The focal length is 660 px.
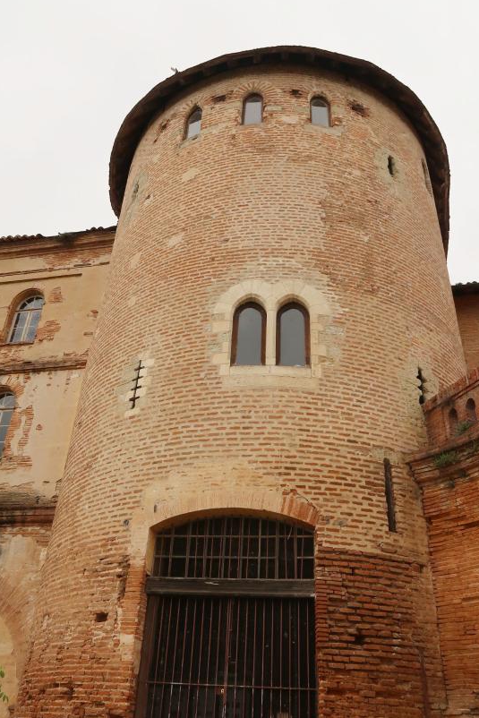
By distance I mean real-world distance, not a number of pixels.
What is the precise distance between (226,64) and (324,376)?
24.0 feet

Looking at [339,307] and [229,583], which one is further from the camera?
[339,307]

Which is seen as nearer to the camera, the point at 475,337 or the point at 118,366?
the point at 118,366

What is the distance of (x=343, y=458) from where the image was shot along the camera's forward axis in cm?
834

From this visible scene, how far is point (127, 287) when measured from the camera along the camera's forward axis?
36.6 feet

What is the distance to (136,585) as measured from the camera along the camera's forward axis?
26.5 ft

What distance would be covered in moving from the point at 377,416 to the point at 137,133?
9046mm

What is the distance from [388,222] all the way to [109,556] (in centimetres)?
682

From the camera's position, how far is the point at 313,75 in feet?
41.4

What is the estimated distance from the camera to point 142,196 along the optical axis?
12.6 meters

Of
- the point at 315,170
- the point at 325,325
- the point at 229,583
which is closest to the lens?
the point at 229,583

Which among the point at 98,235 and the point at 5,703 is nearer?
the point at 5,703

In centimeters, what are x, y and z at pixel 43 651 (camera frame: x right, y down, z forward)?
(-247, 367, 858)

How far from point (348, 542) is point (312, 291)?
11.8 ft

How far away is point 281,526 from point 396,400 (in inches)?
93.5

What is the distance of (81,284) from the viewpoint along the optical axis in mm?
16026

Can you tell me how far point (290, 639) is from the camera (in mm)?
7679

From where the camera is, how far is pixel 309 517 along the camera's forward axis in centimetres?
792

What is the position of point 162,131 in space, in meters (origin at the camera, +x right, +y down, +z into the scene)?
(-1.58, -4.67, 13.34)

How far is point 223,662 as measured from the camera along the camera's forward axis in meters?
7.70

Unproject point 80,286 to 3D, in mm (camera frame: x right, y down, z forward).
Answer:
(-3861, -1752, 15983)

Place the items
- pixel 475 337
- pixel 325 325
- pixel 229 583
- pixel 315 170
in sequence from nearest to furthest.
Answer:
pixel 229 583
pixel 325 325
pixel 315 170
pixel 475 337

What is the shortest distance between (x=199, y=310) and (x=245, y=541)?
3386 millimetres
